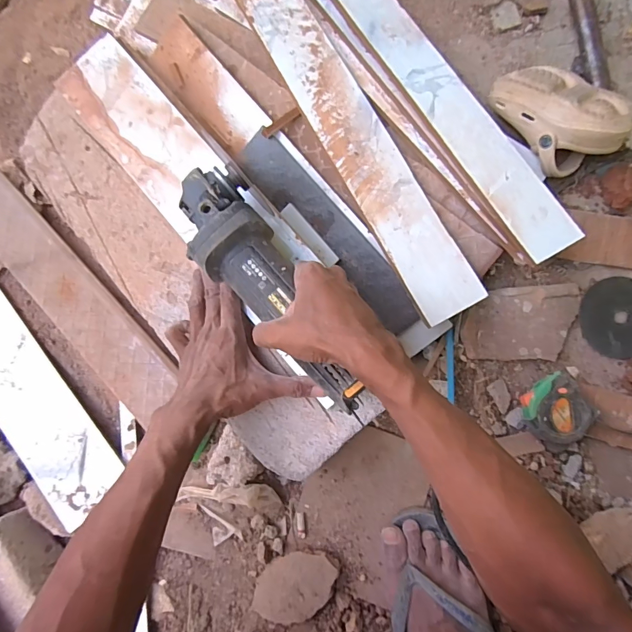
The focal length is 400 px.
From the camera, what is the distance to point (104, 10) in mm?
597

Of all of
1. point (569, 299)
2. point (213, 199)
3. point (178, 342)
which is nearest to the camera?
point (213, 199)

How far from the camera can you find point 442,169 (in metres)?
0.47

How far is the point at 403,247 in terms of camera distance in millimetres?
450

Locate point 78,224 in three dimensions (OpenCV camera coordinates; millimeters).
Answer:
(-278, -107, 486)

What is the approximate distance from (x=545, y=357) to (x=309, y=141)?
15.33 inches

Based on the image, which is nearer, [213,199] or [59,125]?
[213,199]

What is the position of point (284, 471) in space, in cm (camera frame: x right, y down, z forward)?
(-3.3, 16.7, 43.2)

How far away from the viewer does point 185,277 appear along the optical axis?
18.23 inches

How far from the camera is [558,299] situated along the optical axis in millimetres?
477

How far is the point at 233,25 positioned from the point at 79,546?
23.23 inches

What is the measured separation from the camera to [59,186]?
48.9 cm

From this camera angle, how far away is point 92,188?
486 millimetres

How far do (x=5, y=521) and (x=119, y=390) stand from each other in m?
0.21

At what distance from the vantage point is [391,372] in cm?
29.9

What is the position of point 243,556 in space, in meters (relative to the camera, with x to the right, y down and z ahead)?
(-0.094, 0.313, 0.523)

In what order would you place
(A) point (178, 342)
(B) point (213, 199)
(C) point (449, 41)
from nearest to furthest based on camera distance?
(B) point (213, 199)
(A) point (178, 342)
(C) point (449, 41)

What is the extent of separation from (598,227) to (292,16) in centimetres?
45.4

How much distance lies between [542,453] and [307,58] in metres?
0.56

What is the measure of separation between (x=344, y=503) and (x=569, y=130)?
50.4 centimetres

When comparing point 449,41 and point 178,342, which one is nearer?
point 178,342

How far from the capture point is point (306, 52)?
0.49 metres

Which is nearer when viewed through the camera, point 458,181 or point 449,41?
point 458,181
